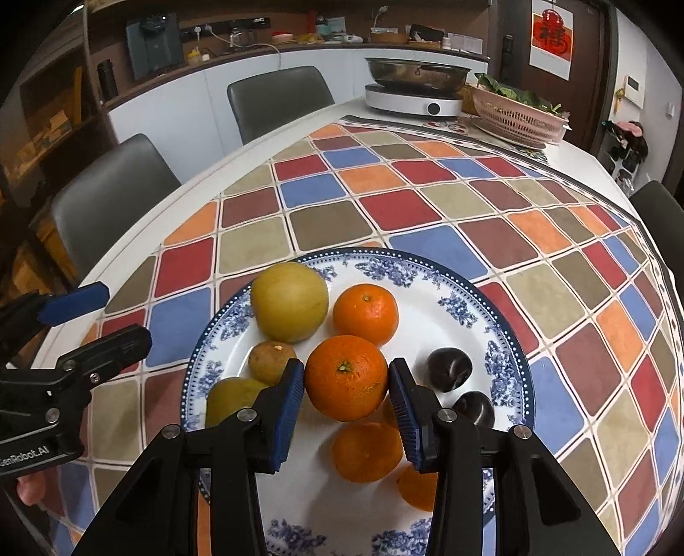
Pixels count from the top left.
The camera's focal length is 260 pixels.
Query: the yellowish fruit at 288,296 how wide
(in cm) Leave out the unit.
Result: 4.5
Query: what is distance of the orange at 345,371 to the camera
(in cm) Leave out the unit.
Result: 10.7
